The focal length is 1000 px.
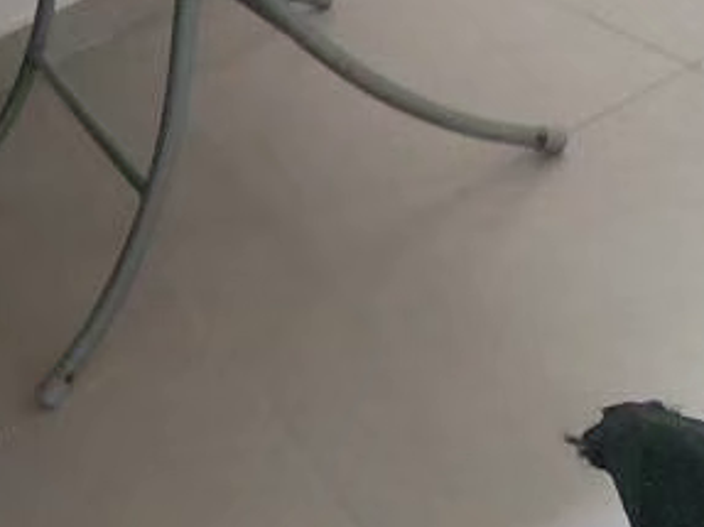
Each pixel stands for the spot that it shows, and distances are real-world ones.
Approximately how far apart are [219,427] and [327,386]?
3.93 inches

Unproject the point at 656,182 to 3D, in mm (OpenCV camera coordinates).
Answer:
(281, -75, 967)

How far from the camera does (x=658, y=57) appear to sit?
1.117 metres

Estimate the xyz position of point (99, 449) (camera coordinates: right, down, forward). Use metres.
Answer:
(-0.222, 0.164, 0.854)

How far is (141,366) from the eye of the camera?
0.921m

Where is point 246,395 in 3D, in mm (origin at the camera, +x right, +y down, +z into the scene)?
(-93, 116, 868)

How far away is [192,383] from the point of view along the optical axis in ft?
2.927

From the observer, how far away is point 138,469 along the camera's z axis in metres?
0.832

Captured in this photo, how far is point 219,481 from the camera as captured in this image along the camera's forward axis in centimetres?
81.0

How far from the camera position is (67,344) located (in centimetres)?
96.5

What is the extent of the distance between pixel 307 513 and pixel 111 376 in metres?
0.254

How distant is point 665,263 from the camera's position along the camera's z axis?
35.00 inches

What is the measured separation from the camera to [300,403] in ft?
2.800

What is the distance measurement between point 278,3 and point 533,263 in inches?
12.72

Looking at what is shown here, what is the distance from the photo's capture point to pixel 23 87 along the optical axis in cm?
117.5
